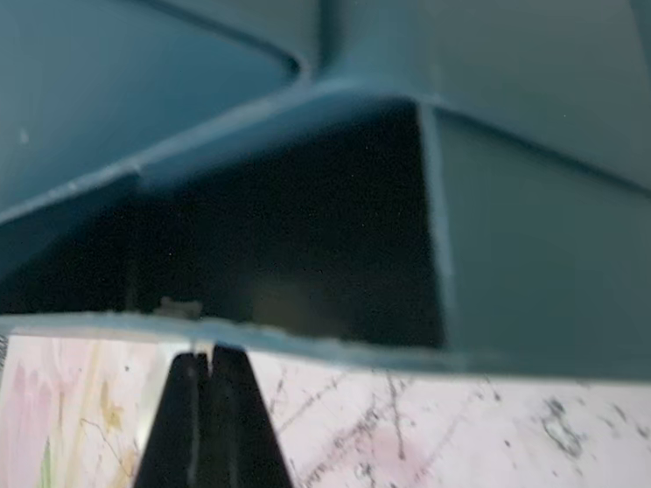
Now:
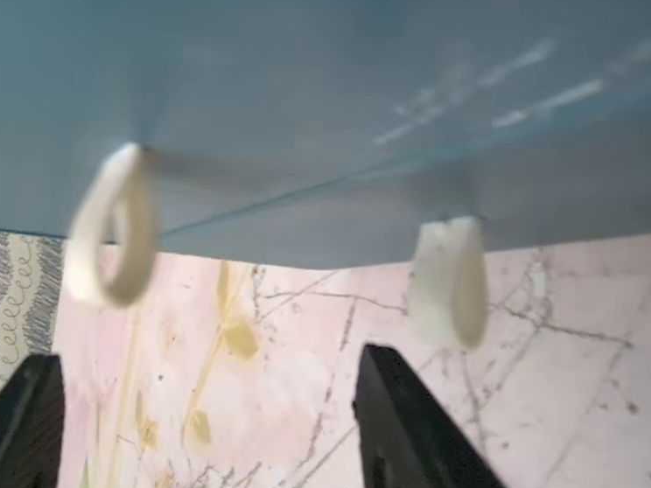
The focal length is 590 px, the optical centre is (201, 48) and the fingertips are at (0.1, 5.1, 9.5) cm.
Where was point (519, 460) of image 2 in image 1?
[421, 434]
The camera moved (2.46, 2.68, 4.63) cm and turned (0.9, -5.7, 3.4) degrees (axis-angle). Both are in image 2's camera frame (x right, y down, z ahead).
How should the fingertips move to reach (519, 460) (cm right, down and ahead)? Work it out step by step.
Match in image 1: (421, 434)
Lens distortion: small, but non-square pixels can throw off triangulation
Depth by eye ≈ 14.1 cm
Right of the camera ≈ 7.6 cm
Down from the camera ≈ 9.2 cm
Offset = (right, down, depth) - fingertips = (7.6, 9.2, 14.1) - (0.1, 5.1, 9.5) = (7.5, 4.1, 4.6) cm
Would the fingertips close on that exact spot? no
